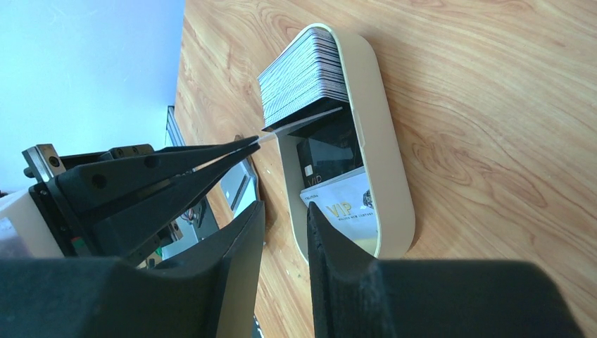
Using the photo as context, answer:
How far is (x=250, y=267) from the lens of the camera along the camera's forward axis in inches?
4.08

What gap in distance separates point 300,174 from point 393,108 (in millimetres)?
100

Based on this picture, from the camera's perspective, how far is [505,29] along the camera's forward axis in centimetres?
16.0

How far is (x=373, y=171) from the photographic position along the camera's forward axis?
7.41 inches

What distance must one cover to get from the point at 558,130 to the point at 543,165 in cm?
1.8

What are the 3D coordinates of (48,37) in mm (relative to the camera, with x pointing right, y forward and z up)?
(-542, 657, 284)

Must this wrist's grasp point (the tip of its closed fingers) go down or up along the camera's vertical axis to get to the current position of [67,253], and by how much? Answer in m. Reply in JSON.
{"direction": "down", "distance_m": 0.023}

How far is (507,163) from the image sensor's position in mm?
163

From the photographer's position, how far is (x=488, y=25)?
167 millimetres

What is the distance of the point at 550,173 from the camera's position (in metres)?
0.147

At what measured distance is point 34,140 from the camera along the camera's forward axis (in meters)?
0.775

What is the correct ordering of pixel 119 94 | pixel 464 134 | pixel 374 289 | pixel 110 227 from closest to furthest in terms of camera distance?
pixel 374 289
pixel 110 227
pixel 464 134
pixel 119 94

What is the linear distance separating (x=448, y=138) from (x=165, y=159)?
0.176m

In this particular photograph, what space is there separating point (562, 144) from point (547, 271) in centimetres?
6.3

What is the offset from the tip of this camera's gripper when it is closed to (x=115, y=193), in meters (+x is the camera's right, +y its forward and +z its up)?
(-0.087, 0.006, 0.006)

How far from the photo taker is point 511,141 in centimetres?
16.1

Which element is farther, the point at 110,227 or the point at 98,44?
the point at 98,44

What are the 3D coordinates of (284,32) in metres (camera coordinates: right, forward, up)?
(-0.013, 0.341, 0.153)

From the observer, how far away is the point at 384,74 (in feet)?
0.750

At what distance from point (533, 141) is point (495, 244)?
6.0cm

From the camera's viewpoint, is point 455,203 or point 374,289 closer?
point 374,289

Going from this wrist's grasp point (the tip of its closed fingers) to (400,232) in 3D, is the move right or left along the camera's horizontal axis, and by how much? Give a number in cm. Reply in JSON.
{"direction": "right", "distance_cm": 7.2}

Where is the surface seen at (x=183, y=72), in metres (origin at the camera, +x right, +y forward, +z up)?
(-0.272, 0.731, 0.230)

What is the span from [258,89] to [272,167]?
10.9cm

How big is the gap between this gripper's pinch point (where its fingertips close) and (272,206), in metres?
0.242

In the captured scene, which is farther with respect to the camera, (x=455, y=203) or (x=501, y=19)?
(x=455, y=203)

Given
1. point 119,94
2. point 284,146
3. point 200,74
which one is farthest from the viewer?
point 119,94
